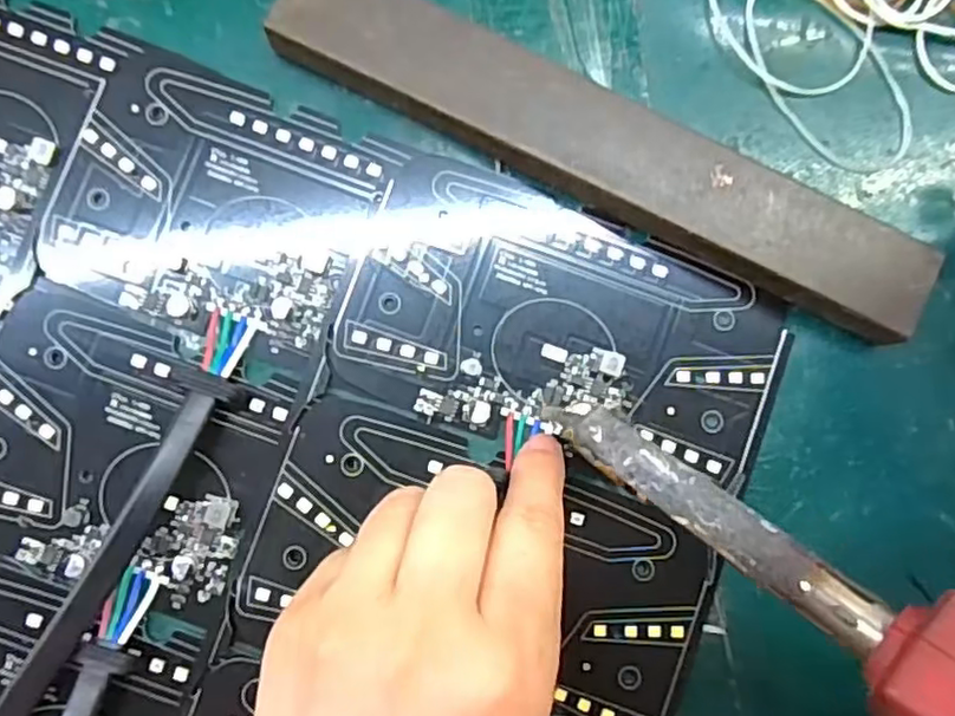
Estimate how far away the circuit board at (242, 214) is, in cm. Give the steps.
Edges: (73, 147), (354, 269)
True size ≈ 9.4 cm
Apparent size = √((354 - 73)² + (269 - 147)²) = 306 px
Focal length ≈ 740 px
Depth = focal length × true size / apparent size = 740 × 9.4 / 306 = 22.7 cm
